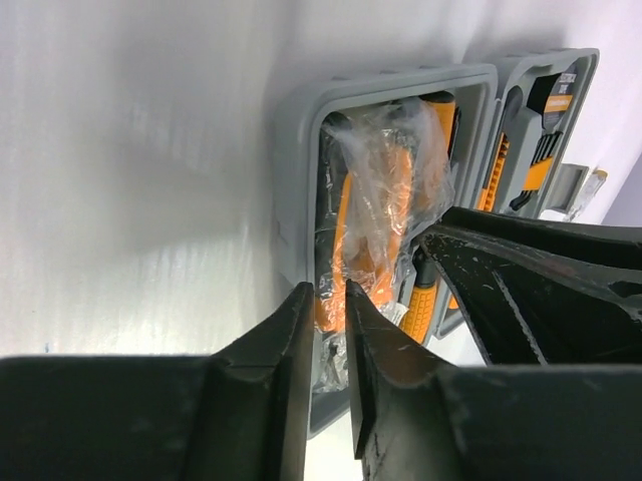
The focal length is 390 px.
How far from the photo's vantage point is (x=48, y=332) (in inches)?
4.93

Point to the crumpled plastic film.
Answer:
[386, 191]

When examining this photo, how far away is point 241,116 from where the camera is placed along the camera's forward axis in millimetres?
134

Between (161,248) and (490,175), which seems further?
(490,175)

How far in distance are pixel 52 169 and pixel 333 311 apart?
122mm

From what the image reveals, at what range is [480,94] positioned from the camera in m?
0.187

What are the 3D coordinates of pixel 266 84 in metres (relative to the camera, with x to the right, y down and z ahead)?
(-0.021, -0.054, 0.135)

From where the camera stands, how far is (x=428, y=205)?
0.198m

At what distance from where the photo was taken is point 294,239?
0.154 m

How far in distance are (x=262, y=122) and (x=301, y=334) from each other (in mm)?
81

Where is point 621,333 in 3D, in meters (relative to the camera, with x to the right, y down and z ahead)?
(0.095, 0.030, 0.125)

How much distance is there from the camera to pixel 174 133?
0.401 feet

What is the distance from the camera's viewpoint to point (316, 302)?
0.178 metres

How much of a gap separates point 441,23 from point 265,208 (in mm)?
118

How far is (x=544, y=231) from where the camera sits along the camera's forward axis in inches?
6.19

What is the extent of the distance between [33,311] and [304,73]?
11.9 centimetres

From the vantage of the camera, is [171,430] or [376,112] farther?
[376,112]

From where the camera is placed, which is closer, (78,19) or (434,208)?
(78,19)
